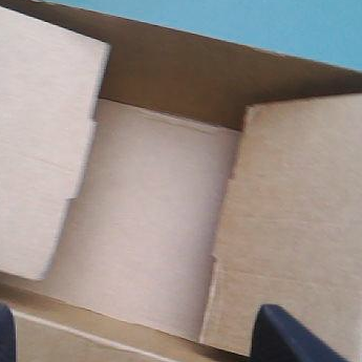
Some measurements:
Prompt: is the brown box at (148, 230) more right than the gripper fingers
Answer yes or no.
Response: Yes.

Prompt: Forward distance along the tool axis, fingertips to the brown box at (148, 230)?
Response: 27.8 centimetres forward.

